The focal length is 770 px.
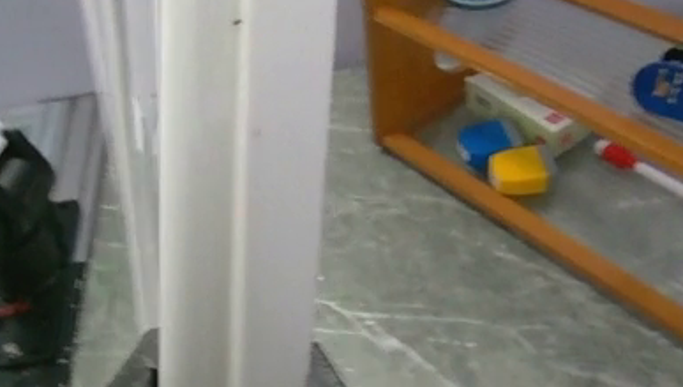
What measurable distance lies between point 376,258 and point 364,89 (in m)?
0.252

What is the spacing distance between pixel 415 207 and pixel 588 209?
0.496 ft

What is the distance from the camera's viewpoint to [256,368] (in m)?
0.099

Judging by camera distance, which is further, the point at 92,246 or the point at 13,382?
the point at 92,246

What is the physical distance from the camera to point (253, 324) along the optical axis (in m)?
0.098

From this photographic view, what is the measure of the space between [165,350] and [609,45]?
0.580 meters

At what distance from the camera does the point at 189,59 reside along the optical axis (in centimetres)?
9.1

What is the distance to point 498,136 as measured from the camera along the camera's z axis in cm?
72.2

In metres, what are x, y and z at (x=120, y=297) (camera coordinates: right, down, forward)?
(-0.198, 0.093, 0.669)

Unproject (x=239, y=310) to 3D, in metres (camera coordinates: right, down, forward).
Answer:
(-0.013, 0.015, 0.097)

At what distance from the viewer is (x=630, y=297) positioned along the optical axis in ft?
1.965

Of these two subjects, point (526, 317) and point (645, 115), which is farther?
point (526, 317)

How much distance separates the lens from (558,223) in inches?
27.01

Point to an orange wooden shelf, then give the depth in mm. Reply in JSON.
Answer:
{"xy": [376, 13], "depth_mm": 671}

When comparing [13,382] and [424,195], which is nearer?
[13,382]

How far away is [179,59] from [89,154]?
0.770 metres

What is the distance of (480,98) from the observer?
768 millimetres

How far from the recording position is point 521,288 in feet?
2.101
